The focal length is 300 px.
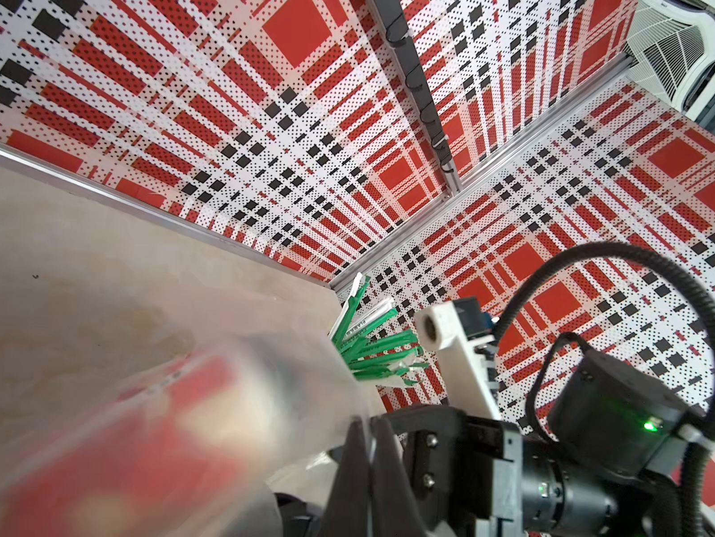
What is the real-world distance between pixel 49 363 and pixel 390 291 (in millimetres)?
711

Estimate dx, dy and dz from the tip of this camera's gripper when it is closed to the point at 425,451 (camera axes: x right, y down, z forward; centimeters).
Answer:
(3.8, 5.5, 8.8)

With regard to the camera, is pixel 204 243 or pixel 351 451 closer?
pixel 351 451

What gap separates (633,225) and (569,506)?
27.66 inches

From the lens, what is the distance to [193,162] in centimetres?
50.8

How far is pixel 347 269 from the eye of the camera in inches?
36.69

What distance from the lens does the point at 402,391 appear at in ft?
2.604

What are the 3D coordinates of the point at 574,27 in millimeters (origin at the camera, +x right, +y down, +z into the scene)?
(436, -451, 582)

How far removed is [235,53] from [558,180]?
745 mm

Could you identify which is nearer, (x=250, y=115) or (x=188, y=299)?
(x=188, y=299)

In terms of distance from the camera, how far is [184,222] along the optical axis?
0.551 metres

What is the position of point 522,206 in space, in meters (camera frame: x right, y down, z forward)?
(0.425, -0.149, 0.760)

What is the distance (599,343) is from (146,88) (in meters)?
0.899

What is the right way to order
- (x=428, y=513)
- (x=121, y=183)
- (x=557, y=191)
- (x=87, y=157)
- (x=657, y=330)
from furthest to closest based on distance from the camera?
1. (x=557, y=191)
2. (x=657, y=330)
3. (x=121, y=183)
4. (x=87, y=157)
5. (x=428, y=513)

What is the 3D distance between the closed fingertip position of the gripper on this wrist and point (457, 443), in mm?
121

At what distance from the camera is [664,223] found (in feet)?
2.012

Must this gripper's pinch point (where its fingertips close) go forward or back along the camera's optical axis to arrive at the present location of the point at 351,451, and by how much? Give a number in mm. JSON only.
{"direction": "back", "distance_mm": 17}

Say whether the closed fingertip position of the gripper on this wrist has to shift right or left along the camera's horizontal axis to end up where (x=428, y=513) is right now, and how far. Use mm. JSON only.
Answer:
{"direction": "right", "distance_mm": 38}

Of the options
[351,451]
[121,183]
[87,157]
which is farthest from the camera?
[121,183]

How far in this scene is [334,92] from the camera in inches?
19.67

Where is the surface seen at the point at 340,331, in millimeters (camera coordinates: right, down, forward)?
(-24, 89, 460)

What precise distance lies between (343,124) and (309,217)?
0.756 feet

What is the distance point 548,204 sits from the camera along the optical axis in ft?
2.397

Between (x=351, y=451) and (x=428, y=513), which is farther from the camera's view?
(x=428, y=513)

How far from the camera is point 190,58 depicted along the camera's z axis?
391 millimetres

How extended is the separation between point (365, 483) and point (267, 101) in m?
0.516

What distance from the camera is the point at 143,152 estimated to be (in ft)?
1.524
